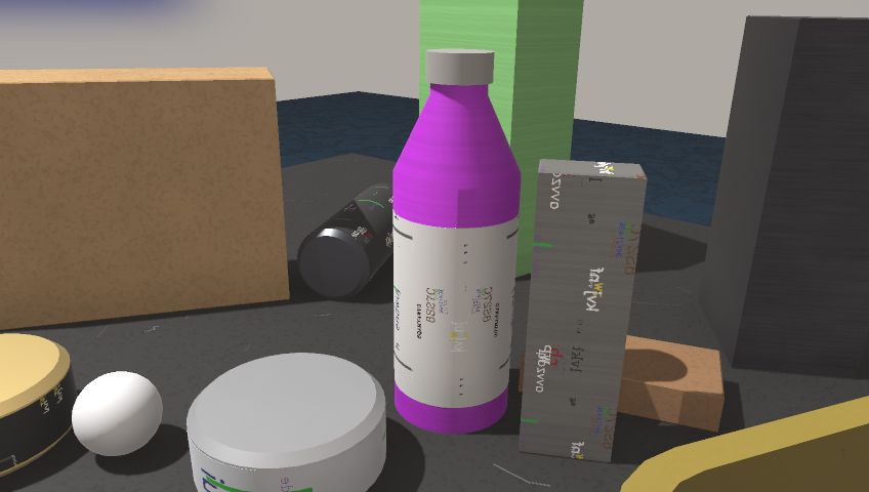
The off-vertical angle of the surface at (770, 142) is 1 deg.
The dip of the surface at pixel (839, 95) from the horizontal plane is 90 deg.
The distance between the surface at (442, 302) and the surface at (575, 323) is 60 mm.
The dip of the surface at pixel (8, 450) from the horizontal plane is 90 deg.
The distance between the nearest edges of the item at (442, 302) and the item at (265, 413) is 18 mm.
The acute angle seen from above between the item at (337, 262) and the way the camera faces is 13 deg.
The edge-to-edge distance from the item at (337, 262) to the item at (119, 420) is 157 mm.
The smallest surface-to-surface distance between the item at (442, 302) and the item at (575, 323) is 11 mm.
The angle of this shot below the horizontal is 20 deg.
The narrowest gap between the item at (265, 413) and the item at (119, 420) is 20 mm.
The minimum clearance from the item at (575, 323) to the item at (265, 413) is 62 mm.
